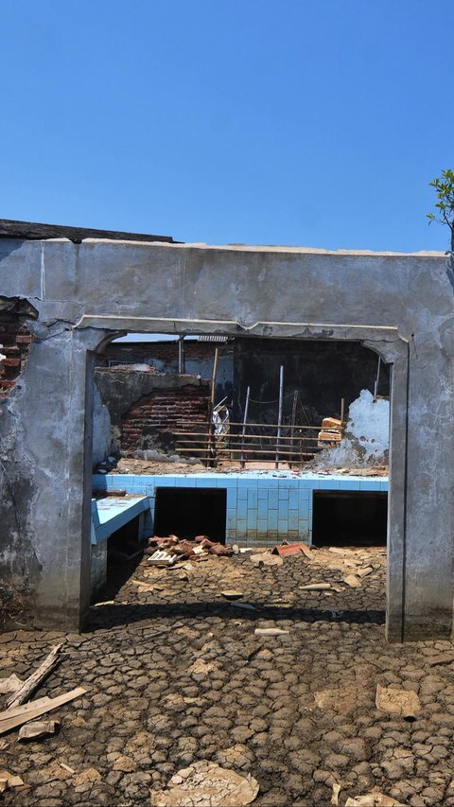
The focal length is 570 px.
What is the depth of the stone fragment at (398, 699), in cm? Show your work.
Edges: (375, 698), (421, 707)
Physical size ≈ 30.2 cm
Size in pixels = √((421 − 375)² + (707 − 698)²) = 47 px
Depth = focal length × physical size ÷ size in pixels = 570 × 30.2 ÷ 47 = 366.3 cm
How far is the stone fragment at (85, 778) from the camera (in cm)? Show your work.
Edges: (73, 783), (100, 774)
Physical size ≈ 14.3 cm
Size in pixels = √((100 − 73)² + (783 − 774)²) = 28 px
Depth = focal length × physical size ÷ size in pixels = 570 × 14.3 ÷ 28 = 291.1 cm
